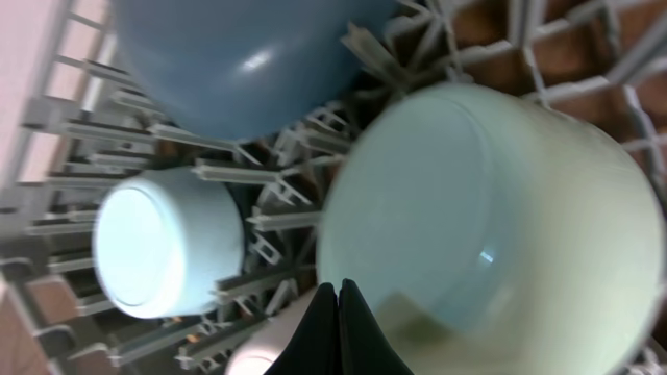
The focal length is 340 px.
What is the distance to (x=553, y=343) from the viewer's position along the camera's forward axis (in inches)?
3.53

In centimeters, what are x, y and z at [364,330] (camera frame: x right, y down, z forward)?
(0.6, 2.8, 6.5)

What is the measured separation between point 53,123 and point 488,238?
388 mm

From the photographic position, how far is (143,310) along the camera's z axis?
224 millimetres

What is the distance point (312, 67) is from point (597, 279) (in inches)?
5.70

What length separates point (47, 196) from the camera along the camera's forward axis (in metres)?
0.351

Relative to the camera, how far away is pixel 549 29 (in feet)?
0.625

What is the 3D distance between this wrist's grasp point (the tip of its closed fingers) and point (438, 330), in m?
0.033

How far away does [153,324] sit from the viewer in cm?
33.4

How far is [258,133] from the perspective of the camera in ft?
0.667

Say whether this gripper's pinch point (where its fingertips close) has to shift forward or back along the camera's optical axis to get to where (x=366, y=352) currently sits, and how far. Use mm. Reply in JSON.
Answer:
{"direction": "back", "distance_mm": 37}

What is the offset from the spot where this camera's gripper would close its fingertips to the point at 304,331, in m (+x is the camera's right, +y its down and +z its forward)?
(-0.005, -0.006, -0.029)

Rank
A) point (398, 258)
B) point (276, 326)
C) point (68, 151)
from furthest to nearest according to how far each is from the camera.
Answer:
1. point (68, 151)
2. point (276, 326)
3. point (398, 258)

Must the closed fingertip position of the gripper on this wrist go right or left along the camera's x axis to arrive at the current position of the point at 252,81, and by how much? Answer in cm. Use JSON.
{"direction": "left", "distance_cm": 4.0}

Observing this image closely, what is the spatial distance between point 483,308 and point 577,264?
2.8cm

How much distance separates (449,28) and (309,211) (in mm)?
148

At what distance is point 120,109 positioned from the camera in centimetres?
34.6

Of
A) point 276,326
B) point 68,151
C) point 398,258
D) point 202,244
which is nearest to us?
point 398,258

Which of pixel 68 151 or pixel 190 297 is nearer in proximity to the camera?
pixel 190 297

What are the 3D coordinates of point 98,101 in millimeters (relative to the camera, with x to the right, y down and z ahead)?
(-229, -83, 332)

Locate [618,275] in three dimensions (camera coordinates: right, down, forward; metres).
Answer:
(0.081, 0.025, 0.094)

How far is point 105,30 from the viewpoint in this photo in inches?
12.15

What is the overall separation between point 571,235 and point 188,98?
0.616 ft

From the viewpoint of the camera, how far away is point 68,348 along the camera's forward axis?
283 mm

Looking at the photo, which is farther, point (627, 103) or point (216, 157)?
point (216, 157)

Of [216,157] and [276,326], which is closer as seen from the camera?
[276,326]

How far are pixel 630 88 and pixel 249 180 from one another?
229mm
